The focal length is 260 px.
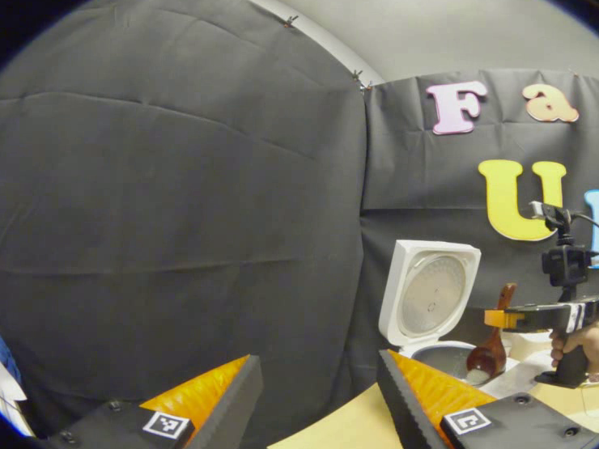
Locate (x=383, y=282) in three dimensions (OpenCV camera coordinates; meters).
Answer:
(0.342, 0.269, 0.991)

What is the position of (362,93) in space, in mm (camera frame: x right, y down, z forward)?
(322, -819, 1211)

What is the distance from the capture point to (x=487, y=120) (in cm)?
77.9

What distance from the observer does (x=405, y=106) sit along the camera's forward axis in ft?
3.48

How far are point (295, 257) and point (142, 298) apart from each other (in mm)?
494

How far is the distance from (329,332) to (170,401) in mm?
986

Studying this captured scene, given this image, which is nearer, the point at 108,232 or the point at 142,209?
the point at 108,232

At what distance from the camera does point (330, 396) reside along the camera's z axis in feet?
3.18

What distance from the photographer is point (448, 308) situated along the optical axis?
1.664 ft

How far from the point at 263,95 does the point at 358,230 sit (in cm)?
72.5

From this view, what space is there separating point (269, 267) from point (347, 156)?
63.9 centimetres

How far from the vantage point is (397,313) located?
0.47m

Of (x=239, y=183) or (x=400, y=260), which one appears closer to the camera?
(x=400, y=260)

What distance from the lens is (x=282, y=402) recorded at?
754 mm

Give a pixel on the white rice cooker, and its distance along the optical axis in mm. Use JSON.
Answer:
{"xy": [439, 351], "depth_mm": 475}

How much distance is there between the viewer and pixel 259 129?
706mm

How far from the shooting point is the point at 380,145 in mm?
1128

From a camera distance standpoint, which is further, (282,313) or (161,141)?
(282,313)
